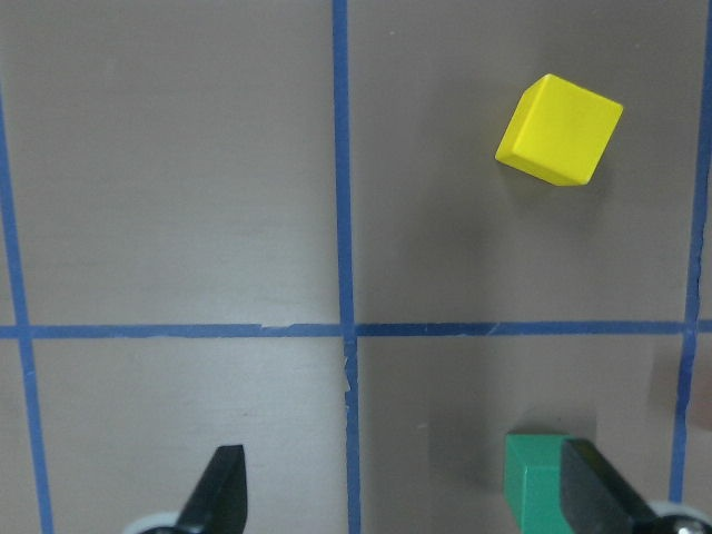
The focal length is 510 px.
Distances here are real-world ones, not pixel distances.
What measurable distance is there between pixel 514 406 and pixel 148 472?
280 mm

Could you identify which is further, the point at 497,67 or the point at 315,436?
the point at 315,436

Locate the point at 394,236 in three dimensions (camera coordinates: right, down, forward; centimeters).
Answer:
(2.4, -2.1, 36.1)

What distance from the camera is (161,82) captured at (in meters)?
0.35

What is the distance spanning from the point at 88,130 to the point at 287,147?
13.9 cm

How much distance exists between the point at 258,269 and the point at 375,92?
147 mm

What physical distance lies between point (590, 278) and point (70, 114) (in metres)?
0.38

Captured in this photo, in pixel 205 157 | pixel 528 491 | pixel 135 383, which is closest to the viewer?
pixel 528 491

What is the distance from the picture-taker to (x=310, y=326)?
1.221 ft

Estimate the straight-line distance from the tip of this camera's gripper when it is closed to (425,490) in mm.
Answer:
256

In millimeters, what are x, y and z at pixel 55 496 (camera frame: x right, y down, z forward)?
(-238, 180, 398)

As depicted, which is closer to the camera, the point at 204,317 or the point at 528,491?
the point at 528,491

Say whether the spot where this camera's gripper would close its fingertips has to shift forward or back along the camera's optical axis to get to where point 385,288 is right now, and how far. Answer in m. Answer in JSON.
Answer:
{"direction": "forward", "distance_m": 0.206}

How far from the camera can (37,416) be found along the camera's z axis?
15.30 inches

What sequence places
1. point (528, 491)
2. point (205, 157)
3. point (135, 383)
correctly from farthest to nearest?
1. point (135, 383)
2. point (205, 157)
3. point (528, 491)

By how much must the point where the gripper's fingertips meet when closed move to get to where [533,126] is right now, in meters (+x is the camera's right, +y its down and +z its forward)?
(0.088, -0.139, 0.137)

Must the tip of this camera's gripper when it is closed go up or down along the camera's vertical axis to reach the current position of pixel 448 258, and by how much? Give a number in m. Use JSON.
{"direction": "up", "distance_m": 0.064}

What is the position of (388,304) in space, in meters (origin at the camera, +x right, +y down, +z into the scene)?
(0.020, 0.027, 0.368)

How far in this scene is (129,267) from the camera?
370 mm

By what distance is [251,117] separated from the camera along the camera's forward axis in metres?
0.35

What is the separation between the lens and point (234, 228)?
36.3 cm

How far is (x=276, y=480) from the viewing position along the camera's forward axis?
39.0 centimetres

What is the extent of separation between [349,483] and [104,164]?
0.29m

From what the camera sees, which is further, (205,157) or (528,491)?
(205,157)

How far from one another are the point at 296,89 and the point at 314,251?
111 millimetres

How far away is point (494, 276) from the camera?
0.36 metres

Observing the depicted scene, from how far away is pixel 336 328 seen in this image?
14.64 inches
